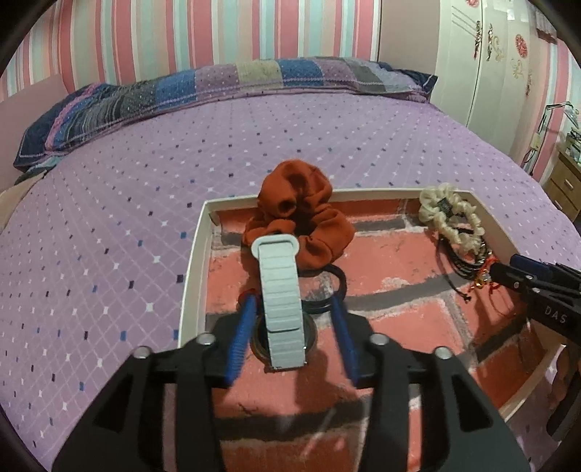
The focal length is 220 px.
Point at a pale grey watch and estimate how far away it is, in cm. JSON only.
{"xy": [281, 291], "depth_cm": 12.2}
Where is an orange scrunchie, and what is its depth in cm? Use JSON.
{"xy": [298, 218], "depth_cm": 18.4}
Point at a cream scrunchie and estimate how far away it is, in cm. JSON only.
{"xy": [450, 218], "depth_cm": 20.7}
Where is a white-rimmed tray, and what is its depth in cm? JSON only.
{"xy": [194, 261], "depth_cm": 15.1}
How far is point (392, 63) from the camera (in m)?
1.003
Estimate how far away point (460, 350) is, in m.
0.123
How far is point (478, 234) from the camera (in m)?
0.184
